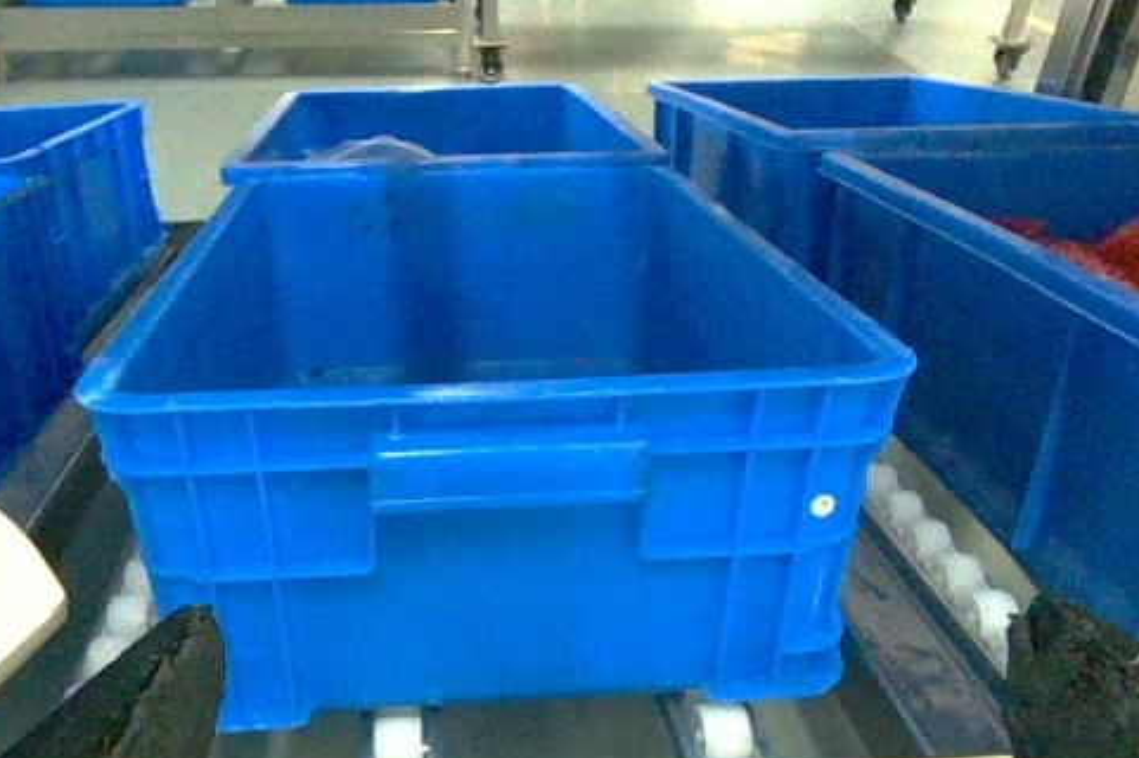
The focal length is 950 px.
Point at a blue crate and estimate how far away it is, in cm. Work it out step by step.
Pixel: (479, 434)
Opposite edges: (107, 464), (891, 415)
Apparent size = √((891 - 107)² + (464 - 415)²) = 786 px
Real size ≈ 30.7 cm
Distance = focal length × real size / apparent size = 950 × 30.7 / 786 = 37.1 cm
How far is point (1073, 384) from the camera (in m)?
0.502
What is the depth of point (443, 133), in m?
1.099
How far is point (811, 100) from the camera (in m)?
1.127
